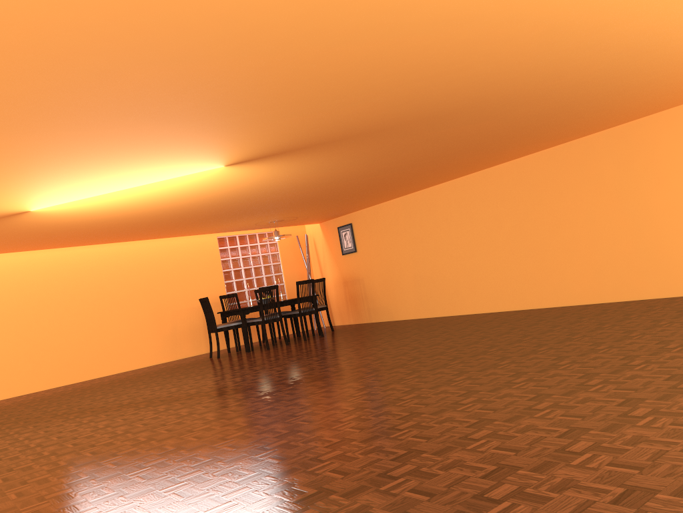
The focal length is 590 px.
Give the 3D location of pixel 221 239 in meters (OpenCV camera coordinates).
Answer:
(-1.88, -0.26, 9.21)

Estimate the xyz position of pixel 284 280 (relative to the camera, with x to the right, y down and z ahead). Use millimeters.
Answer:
(-944, 403, 9790)

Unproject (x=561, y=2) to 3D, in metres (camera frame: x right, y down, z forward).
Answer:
(0.97, -1.12, 2.60)

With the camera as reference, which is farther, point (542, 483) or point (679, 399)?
point (679, 399)

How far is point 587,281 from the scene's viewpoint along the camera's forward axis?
6208 mm

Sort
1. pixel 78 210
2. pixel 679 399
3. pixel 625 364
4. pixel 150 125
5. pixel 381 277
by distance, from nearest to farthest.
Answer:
pixel 679 399 < pixel 625 364 < pixel 150 125 < pixel 78 210 < pixel 381 277

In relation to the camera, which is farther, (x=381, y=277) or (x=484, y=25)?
(x=381, y=277)

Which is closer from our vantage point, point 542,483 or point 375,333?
point 542,483

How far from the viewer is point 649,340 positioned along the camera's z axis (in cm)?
361

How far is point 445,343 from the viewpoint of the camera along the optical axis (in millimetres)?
5113

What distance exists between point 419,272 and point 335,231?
1.90 m

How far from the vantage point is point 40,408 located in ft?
18.4

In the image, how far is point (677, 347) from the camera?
3248 millimetres

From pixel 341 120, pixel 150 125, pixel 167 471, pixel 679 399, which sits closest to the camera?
pixel 679 399

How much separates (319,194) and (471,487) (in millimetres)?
5245

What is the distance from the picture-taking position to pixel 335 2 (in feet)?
7.34

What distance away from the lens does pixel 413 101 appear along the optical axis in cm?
373

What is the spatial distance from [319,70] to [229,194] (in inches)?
120

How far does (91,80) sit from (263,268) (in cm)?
710

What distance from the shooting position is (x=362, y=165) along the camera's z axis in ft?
18.1

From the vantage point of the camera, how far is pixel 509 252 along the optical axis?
6.94 m

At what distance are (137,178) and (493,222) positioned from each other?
4250 mm

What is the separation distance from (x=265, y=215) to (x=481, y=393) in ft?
16.9
